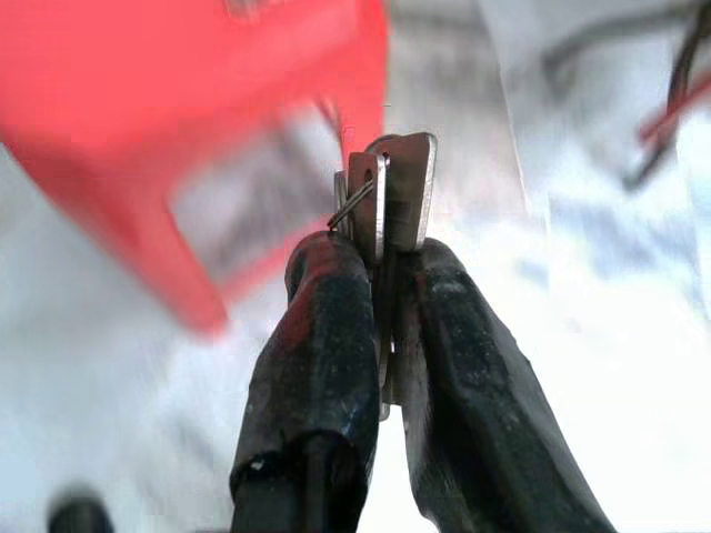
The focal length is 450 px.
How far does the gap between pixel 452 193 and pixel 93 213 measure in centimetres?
59.6

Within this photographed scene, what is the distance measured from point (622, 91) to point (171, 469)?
3.272 feet

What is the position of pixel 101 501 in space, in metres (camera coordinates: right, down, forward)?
(-0.326, 0.319, 0.587)

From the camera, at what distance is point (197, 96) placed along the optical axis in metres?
0.278

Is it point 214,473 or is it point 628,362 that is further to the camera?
point 628,362

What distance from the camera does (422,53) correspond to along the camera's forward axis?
84.4cm

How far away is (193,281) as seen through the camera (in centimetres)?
43.9

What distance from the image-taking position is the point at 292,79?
28.7 centimetres

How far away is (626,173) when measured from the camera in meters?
0.807

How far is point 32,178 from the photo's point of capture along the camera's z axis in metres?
0.260

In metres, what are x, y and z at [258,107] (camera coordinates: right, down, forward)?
(-0.059, -0.095, 0.285)

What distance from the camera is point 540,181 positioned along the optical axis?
2.585 feet

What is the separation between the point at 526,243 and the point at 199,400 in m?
0.565

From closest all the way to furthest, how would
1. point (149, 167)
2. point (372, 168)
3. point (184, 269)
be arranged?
1. point (372, 168)
2. point (149, 167)
3. point (184, 269)

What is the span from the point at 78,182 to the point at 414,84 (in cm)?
68.5

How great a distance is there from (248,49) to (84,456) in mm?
582

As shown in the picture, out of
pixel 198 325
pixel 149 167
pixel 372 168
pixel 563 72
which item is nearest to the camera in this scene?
pixel 372 168

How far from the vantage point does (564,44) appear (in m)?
0.866

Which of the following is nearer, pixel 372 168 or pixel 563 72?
pixel 372 168

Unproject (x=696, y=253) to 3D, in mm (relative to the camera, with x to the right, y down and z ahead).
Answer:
(601, -7, 777)

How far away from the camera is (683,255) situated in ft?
2.539

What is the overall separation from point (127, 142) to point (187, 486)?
1.665 ft

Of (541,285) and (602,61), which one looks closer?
(541,285)
